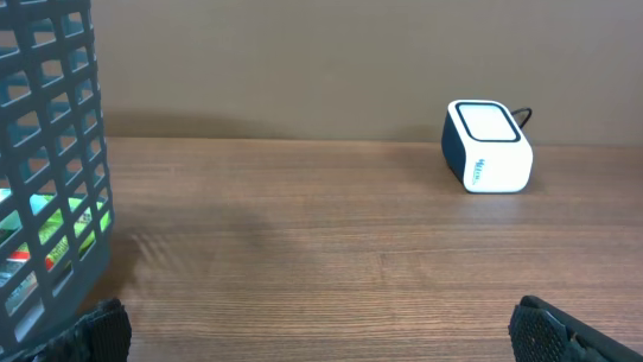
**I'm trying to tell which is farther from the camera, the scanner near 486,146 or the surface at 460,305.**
the scanner near 486,146

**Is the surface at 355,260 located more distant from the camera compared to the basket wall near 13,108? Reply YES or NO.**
YES

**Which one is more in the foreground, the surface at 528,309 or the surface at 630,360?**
the surface at 630,360

